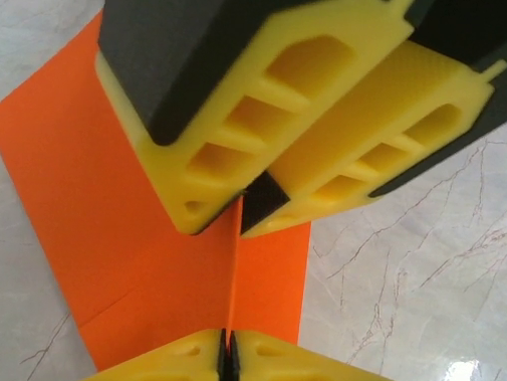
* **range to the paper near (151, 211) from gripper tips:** 2.1 inches
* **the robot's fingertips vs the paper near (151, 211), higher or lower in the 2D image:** lower
